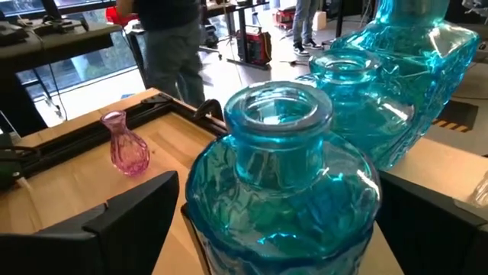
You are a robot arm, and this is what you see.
Q1. What forward distance along the gripper's pointing direction separates the fingertips from the pink vase? [mm]
A1. About 276 millimetres.

Q2. Does reaching the pink vase mean moving the hand left or right?
A2. Left.

